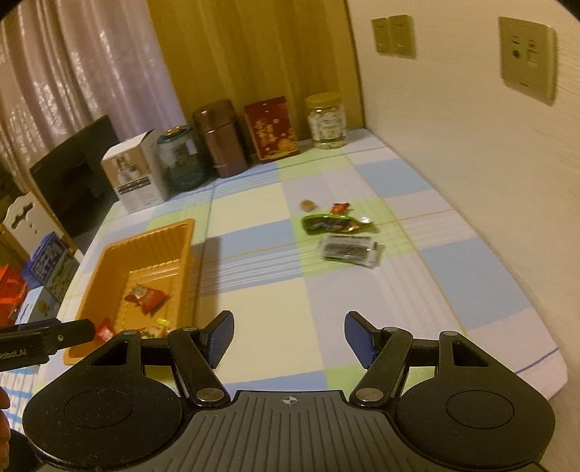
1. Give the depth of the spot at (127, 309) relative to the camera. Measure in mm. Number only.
416
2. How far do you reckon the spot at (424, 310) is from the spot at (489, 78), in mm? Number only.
322
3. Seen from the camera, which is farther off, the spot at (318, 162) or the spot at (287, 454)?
spot at (318, 162)
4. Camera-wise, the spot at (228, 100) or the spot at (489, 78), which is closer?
spot at (489, 78)
